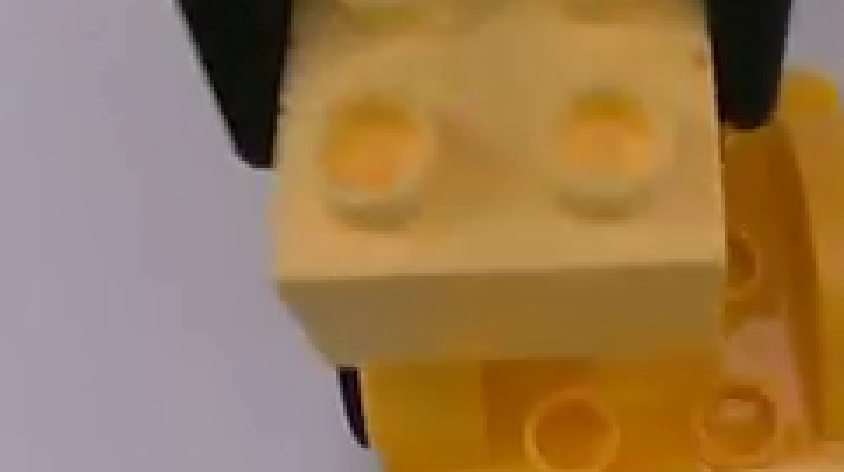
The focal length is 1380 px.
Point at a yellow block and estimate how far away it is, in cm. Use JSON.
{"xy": [499, 96], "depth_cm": 10.0}
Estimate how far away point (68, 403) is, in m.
0.16
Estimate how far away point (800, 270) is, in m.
0.13
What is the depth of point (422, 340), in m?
0.10
